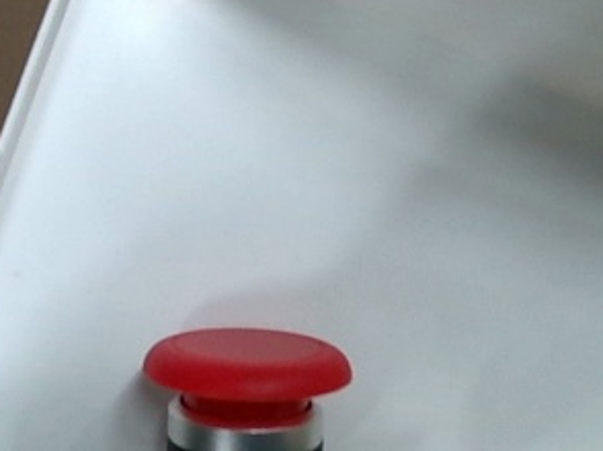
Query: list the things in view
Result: A red mushroom-head button with a silver collar, a whitish surface, and a bit of brown in the top left corner.
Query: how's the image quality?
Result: Soft and low-res, with blurry shadows
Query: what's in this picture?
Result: A red mushroom-style push button with a silver metal collar sits at the bottom of the frame against a plain whitish surface.
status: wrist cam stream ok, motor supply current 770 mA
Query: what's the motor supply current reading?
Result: The motor supply current is 770 mA.
Query: how far is the point at x=423, y=130 from the point at x=407, y=95 in real life
Result: Best guess: 0.9 cm.
Query: Report the depth value at the point @ x=542, y=201.
Result: Depth: 18.4 cm.
Query: How far is the point at x=435, y=236 from the point @ x=542, y=201?
Result: Best guess: 2.6 cm.
